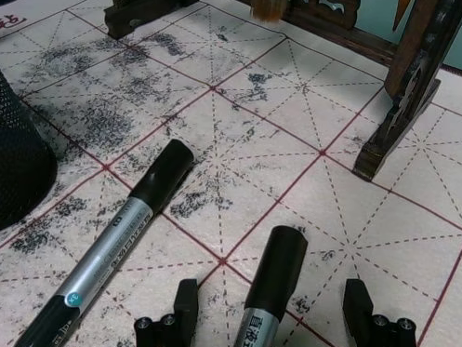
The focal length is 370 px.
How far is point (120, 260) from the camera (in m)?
0.194
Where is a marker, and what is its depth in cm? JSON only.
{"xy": [45, 337], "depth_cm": 15.7}
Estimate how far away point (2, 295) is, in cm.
18.1
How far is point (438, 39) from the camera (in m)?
0.185
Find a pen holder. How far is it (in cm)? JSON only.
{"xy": [7, 165], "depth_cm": 18.9}
